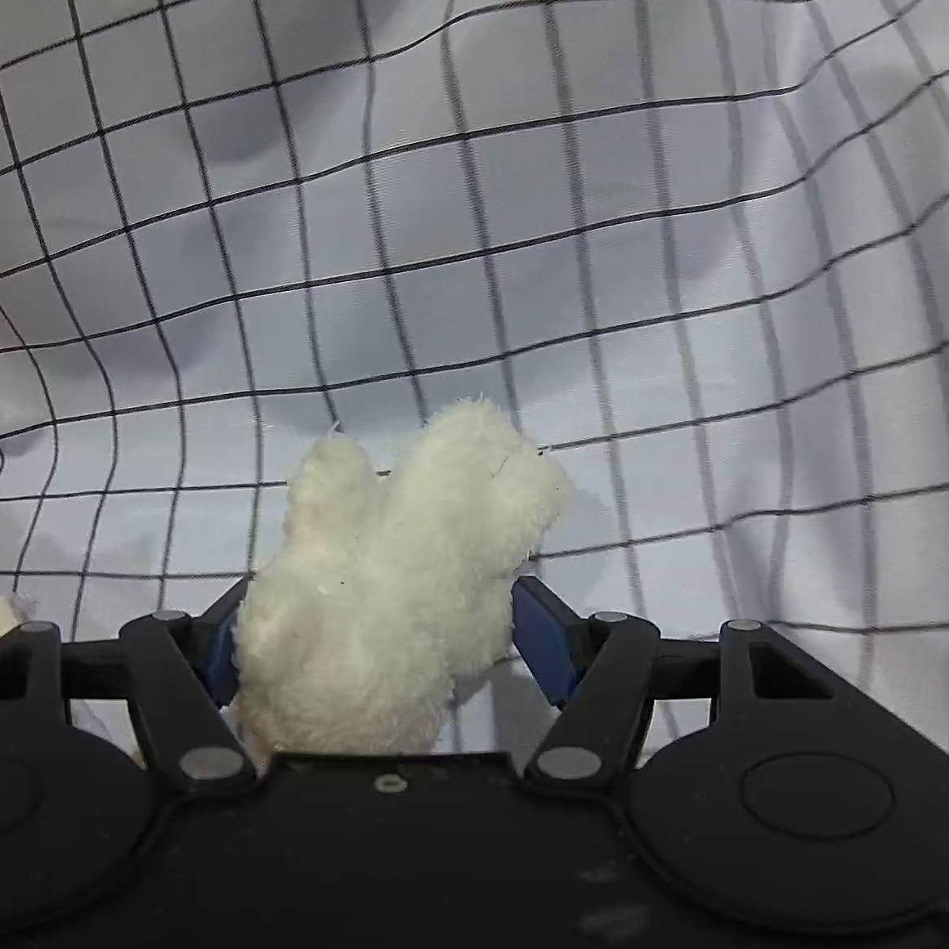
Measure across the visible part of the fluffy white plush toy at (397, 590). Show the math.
True size ≈ 5.1 cm
Opposite edges: (279, 543), (509, 635)
Apparent size = √((509 − 279)² + (635 − 543)²) = 248 px
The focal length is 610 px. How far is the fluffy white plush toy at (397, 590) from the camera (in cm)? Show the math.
Depth = focal length × true size ÷ apparent size = 610 × 5.1 ÷ 248 = 12.5 cm
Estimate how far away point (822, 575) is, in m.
0.153
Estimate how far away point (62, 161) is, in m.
0.178
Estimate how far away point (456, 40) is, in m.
0.155
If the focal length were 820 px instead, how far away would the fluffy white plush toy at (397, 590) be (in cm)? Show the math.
Depth = focal length × true size ÷ apparent size = 820 × 5.1 ÷ 248 = 16.9 cm
